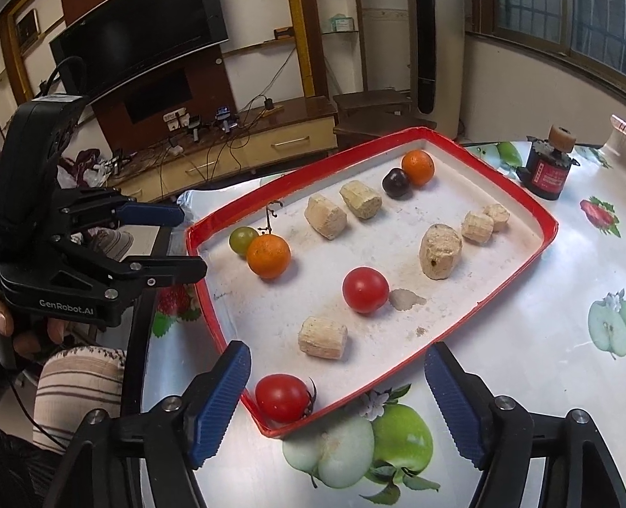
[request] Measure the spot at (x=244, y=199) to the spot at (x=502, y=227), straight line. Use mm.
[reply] Best guess: 248 millimetres.
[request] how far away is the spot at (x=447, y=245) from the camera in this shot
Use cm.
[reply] It's roughly 20 centimetres from the lens.
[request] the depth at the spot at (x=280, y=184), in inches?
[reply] It's 11 inches away.
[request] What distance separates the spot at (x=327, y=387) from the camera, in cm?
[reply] About 18 centimetres from the camera.
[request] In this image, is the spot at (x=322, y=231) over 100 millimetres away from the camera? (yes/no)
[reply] Yes.
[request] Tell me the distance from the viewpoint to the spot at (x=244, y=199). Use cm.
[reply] Roughly 27 centimetres from the viewpoint.
